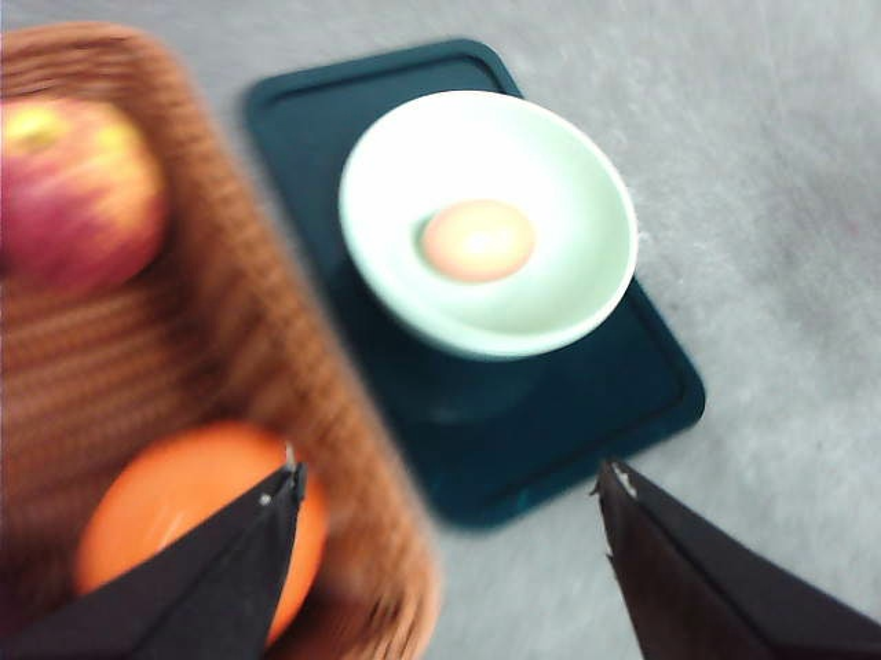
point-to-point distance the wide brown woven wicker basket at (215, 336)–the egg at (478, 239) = 143mm
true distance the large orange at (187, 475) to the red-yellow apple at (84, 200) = 109mm
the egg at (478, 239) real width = 62mm
